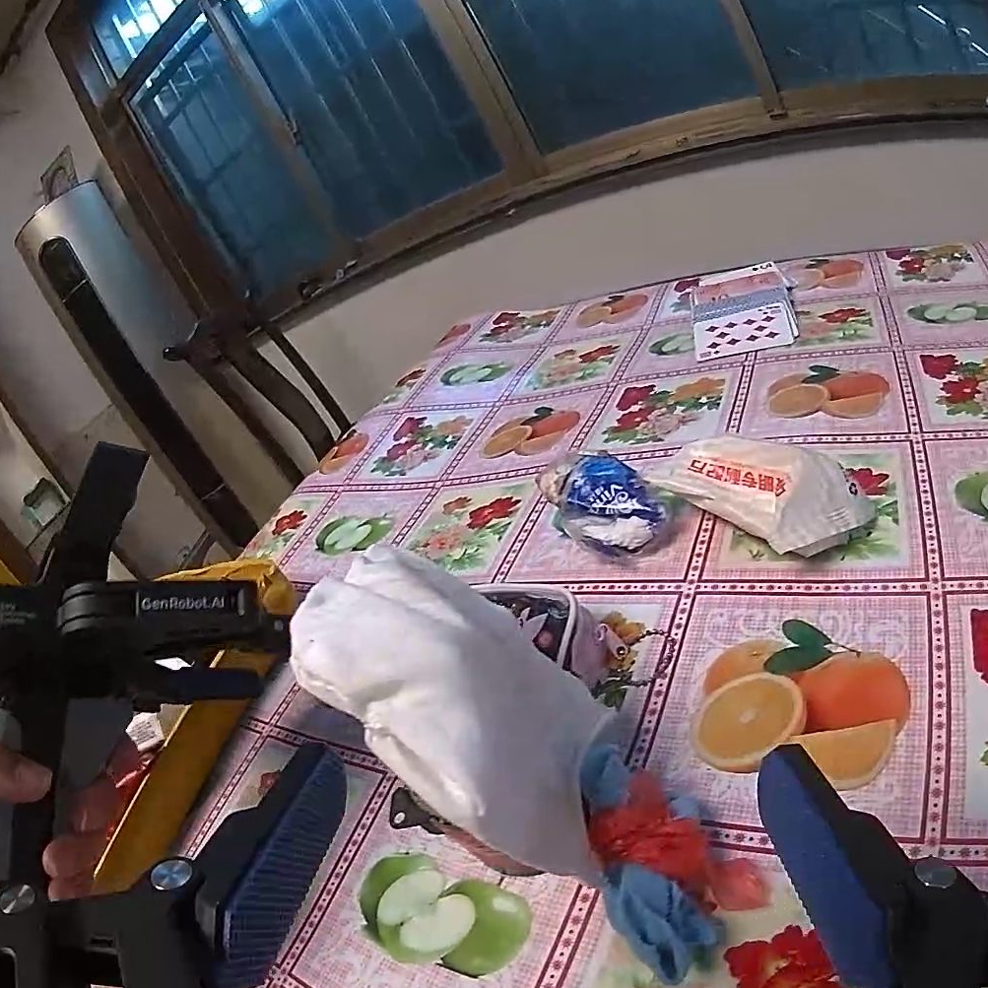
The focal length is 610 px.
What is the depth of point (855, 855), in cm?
7.7
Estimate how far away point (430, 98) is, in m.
1.276
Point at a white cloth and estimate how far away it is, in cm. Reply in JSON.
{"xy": [458, 703], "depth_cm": 16.6}
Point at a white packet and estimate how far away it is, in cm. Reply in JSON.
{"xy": [786, 494], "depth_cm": 26.3}
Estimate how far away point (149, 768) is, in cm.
30.0
